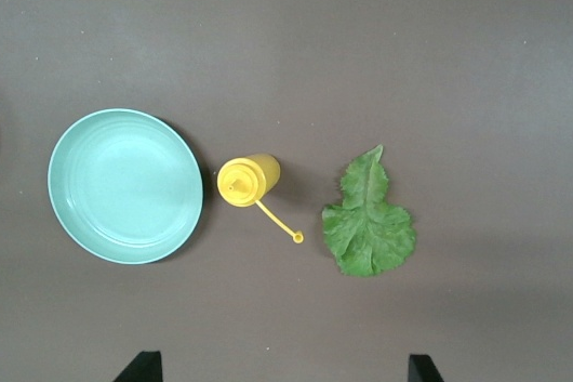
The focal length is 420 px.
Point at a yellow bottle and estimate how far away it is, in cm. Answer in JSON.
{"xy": [245, 176], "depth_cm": 39.3}
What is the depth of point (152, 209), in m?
0.550
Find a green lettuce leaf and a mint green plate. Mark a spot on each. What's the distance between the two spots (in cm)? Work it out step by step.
Green lettuce leaf: pixel (369, 231), depth ~ 54.5 cm
Mint green plate: pixel (123, 173), depth ~ 54.3 cm
Gap across the image ~ 32.8 cm
Depth gap = 54.5 - 54.3 = 0.2 cm
Total distance = sqrt(gap across the image**2 + depth gap**2) = sqrt(32.8**2 + 0.2**2) = 32.8 cm
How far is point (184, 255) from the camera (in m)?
0.569
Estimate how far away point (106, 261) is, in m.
0.574
